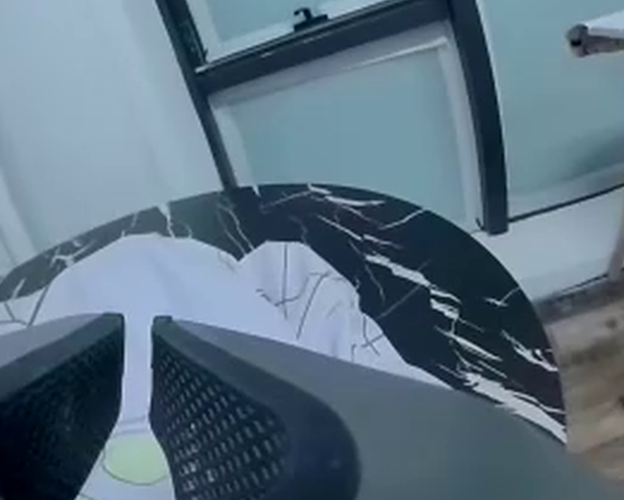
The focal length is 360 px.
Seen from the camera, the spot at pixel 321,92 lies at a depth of 1204mm.
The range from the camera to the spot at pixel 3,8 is 686mm.
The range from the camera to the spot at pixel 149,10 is 875mm.
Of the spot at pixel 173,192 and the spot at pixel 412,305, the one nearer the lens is the spot at pixel 412,305.
